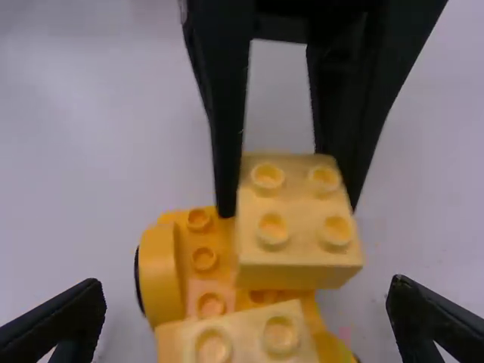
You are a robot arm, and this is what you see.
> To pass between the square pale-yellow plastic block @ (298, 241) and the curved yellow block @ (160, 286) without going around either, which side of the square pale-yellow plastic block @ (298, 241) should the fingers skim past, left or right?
left
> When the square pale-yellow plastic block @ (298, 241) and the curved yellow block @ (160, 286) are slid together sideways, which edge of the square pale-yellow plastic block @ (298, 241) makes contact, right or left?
left
